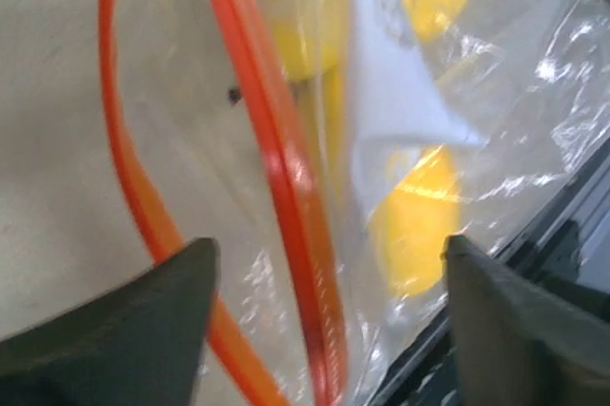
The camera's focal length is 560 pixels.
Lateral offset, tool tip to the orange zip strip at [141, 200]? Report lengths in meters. Approximately 0.070 m left.
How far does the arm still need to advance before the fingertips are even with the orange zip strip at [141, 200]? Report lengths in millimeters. Something like 41 mm.
